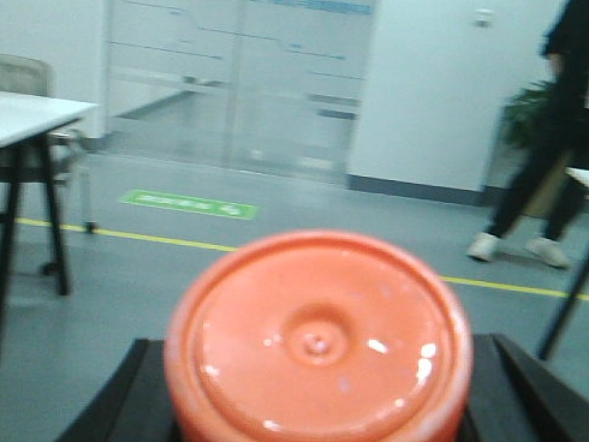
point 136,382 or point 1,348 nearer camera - point 136,382
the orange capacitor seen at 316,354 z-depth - 3.4 inches
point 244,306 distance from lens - 3.6 inches
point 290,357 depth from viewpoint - 3.3 inches
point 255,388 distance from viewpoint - 3.2 inches
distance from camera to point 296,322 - 3.5 inches
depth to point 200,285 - 3.7 inches
